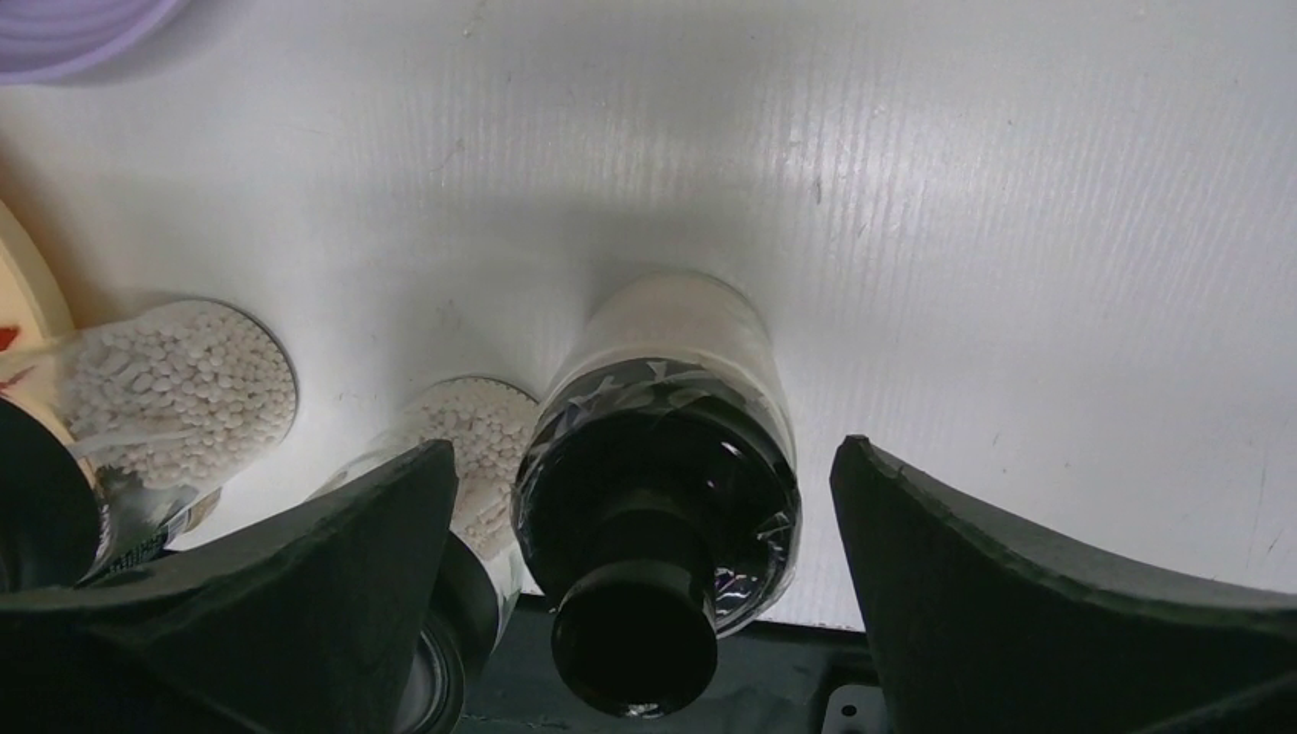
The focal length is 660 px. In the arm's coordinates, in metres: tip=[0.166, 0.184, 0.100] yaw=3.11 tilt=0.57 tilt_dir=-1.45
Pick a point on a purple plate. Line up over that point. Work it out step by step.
Purple plate: pixel (60, 34)
Spot straight below the gripper: (643, 451)
Gap right in the image ≈ -0.188 m
Gap up in the image ≈ 0.100 m
Image right, in the arm's axes = (cos(yaw), sin(yaw)) = (cos(3.11), sin(3.11)) = (-1.000, 0.032)
Image up, in the arm's axes = (-sin(yaw), cos(yaw)) = (-0.032, -1.000)
Move = gap right × image right + gap up × image up = -0.188 × (-1.000, 0.032) + 0.100 × (-0.032, -1.000) = (0.185, -0.106) m
Target = tip + move = (0.166, 0.184) + (0.185, -0.106) = (0.351, 0.078) m
Length of the move = √(0.185² + (-0.106)²) = 0.213 m
Lined up before the move (within 0.02 m)? 0.213 ≥ 0.02, so no
